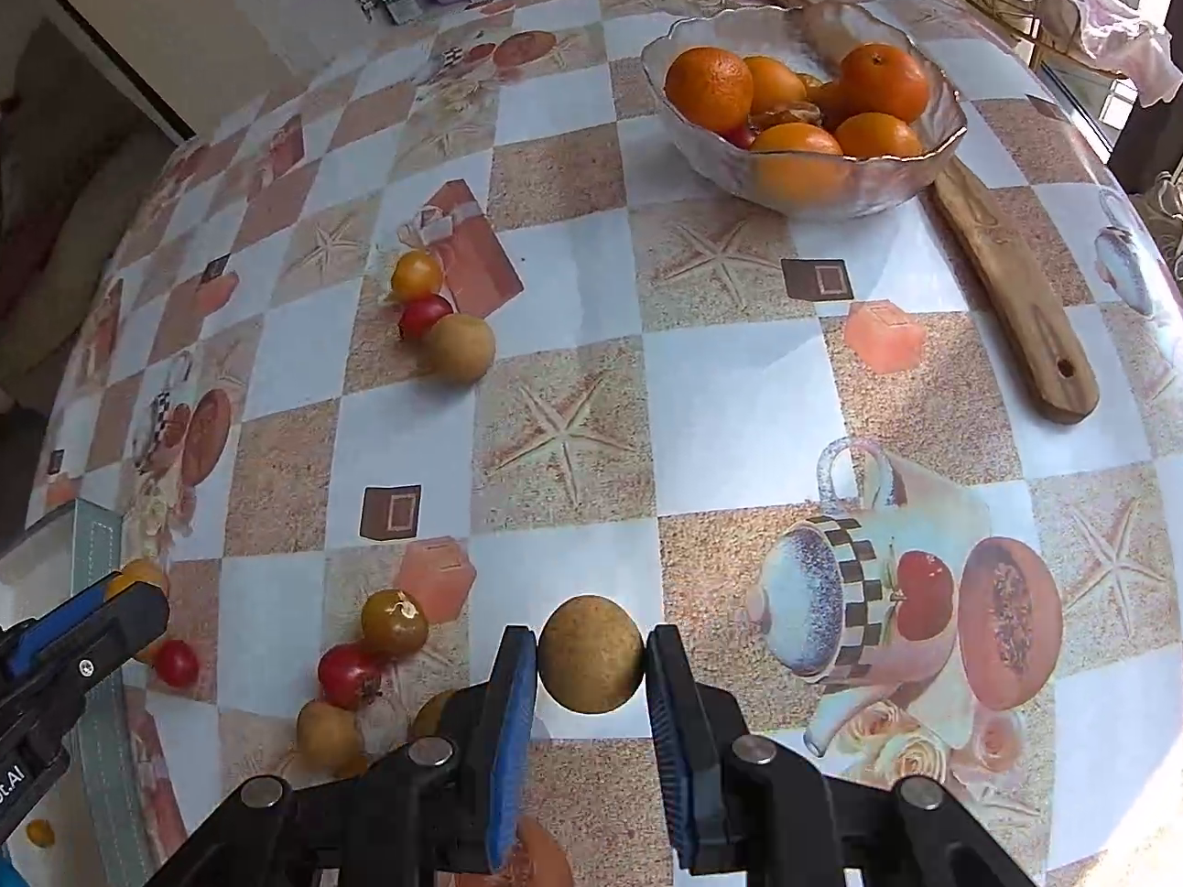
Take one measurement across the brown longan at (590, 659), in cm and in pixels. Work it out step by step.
True size ≈ 2.6 cm
Endpoints: (590, 595), (590, 715)
Size in pixels = 715 − 595 = 120 px
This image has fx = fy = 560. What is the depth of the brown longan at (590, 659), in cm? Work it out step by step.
Depth = focal length × true size / size in pixels = 560 × 2.6 / 120 = 12.1 cm
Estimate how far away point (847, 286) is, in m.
0.18
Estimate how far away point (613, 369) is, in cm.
18.9
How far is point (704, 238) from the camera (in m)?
0.20
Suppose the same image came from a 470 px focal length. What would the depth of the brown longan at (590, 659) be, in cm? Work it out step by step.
Depth = focal length × true size / size in pixels = 470 × 2.6 / 120 = 10.2 cm
